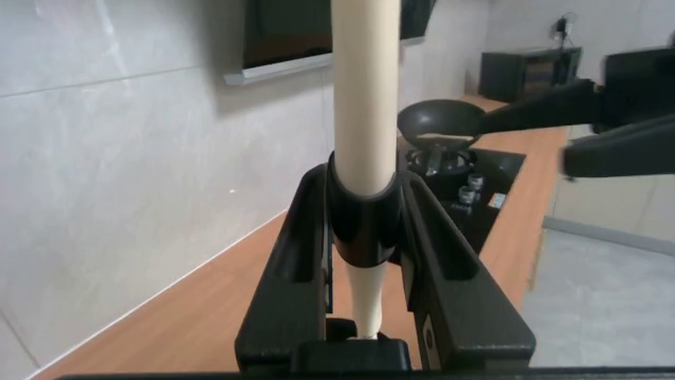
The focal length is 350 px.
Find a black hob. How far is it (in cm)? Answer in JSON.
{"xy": [471, 210], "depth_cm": 79.1}
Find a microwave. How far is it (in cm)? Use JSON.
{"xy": [521, 72], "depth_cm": 161.6}
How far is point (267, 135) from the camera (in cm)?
85.0
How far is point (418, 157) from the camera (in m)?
0.987
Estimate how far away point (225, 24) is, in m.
0.672
